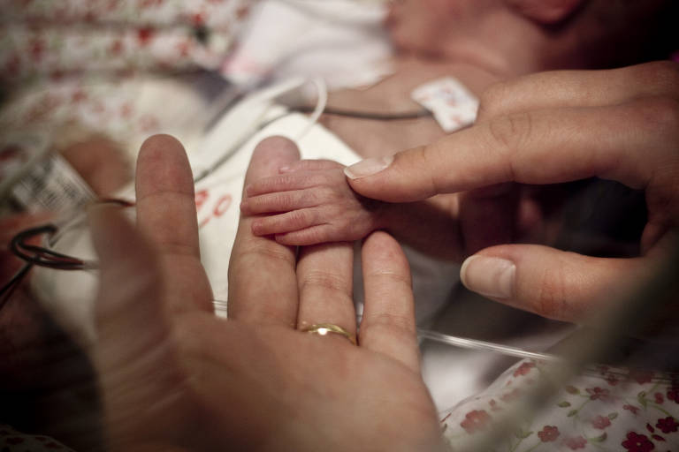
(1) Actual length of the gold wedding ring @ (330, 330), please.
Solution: It's 1.9 centimetres long.
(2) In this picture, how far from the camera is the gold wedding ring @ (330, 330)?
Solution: 18.0 centimetres or so.
